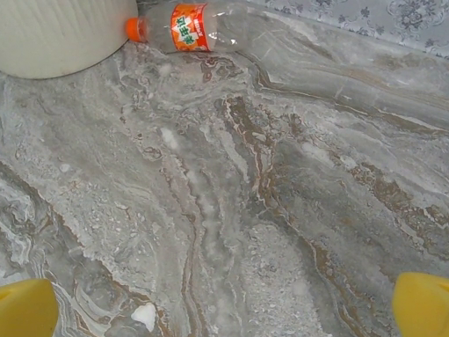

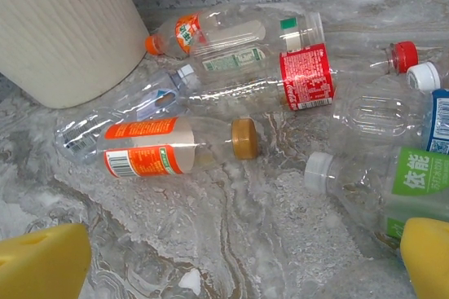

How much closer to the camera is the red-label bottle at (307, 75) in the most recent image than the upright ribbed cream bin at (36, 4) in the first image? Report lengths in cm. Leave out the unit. 5.4
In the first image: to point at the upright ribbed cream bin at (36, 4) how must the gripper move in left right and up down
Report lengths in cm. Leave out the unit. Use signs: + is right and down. [-19.3, -6.9]
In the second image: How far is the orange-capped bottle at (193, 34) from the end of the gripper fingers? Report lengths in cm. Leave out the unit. 38.3
